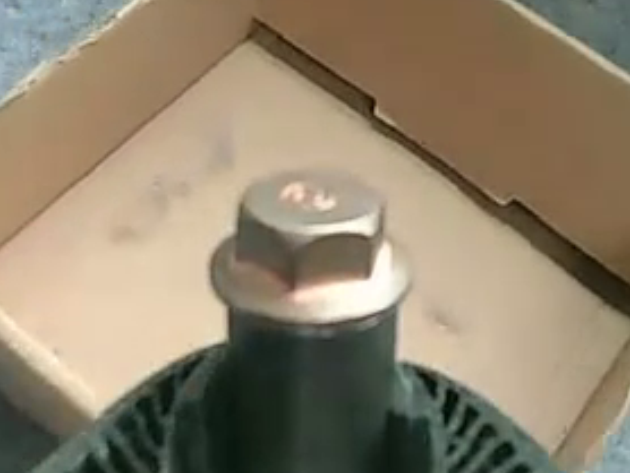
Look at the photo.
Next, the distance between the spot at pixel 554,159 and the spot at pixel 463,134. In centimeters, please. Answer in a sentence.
Going straight from the spot at pixel 554,159 to the spot at pixel 463,134 covers 3cm.
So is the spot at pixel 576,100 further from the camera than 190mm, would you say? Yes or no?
yes
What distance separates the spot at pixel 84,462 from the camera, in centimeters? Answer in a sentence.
Looking through the camera, the spot at pixel 84,462 is about 10cm away.
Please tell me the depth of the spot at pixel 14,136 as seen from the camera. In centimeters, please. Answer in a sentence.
The spot at pixel 14,136 appears at a camera distance of 25cm.
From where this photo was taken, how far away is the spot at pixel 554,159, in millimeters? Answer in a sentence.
The distance between the lens and the spot at pixel 554,159 is 282mm.
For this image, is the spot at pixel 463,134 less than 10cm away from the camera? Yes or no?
no
